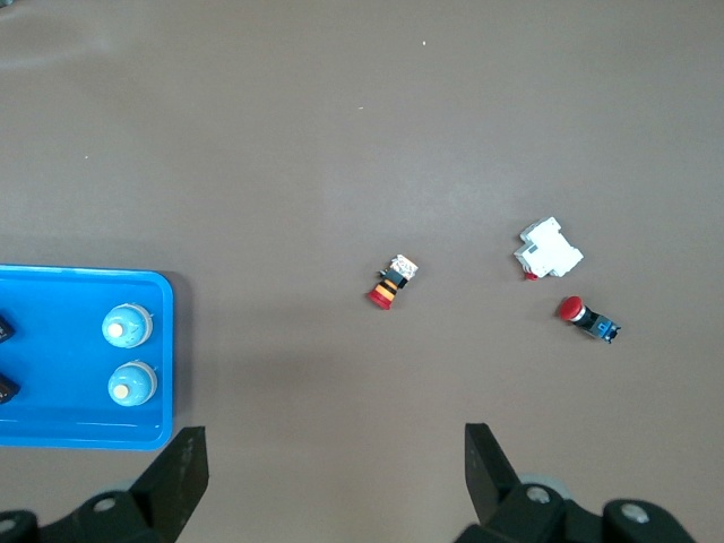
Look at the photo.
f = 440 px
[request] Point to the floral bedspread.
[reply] This image doesn't seem to have a floral bedspread in it.
[request] Where in the image can you see the tray?
[reply] (x=68, y=432)
